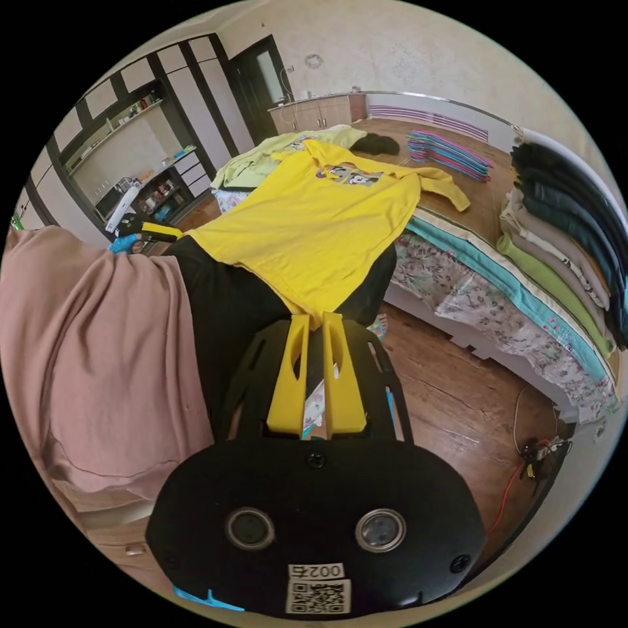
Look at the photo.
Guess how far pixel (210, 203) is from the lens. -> 211.6 cm
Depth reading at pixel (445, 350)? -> 74.4 cm
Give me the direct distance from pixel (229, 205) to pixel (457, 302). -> 111.7 cm
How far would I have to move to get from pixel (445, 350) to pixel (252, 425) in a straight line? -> 94.5 cm
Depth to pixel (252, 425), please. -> 5.8 cm
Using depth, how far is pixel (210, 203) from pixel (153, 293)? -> 288.4 cm
